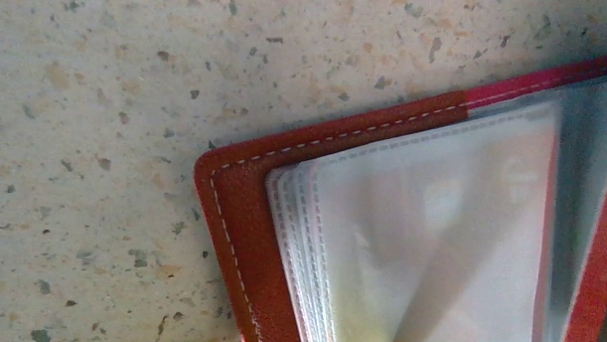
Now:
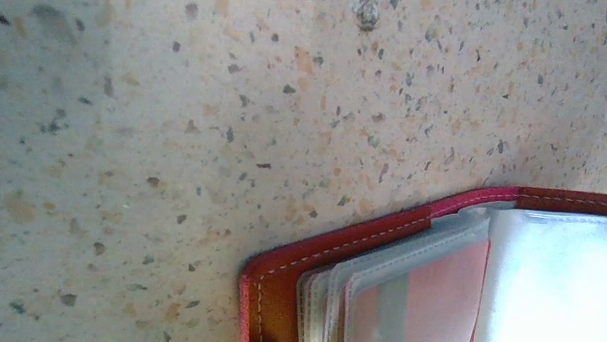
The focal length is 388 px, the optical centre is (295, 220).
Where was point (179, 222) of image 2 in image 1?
[193, 97]
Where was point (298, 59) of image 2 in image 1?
out of view
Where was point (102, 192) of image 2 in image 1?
[120, 65]
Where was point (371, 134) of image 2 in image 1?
[408, 1]
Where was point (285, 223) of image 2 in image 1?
[309, 105]
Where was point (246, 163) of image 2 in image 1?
[255, 37]
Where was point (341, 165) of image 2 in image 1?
[372, 39]
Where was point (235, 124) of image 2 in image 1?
out of view
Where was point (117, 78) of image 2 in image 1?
out of view
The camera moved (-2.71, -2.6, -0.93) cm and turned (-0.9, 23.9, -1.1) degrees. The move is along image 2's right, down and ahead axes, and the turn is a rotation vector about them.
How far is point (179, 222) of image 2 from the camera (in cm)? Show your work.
Same point in image 1: (193, 97)
Lens distortion: small
Without the rotation = (193, 97) rotated by (0.9, -23.9, 1.1) degrees = (-13, 56)
Shift in x = -13 − 179 = -192 px
Pixels from centre = -13 − 295 = -308 px
Depth = (focal length × move right − pixels from centre × move ahead) ÷ shift = (388 × (-2.71) − (-308) × (-0.93)) ÷ (-192) = (-1051.48 − 286.44) ÷ (-192) = -1337.92 ÷ (-192) = 7.0 cm
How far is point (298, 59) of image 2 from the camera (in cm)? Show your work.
Same point in image 1: out of view, so can't triangulate
Depth by eye ≈ 7.3 cm
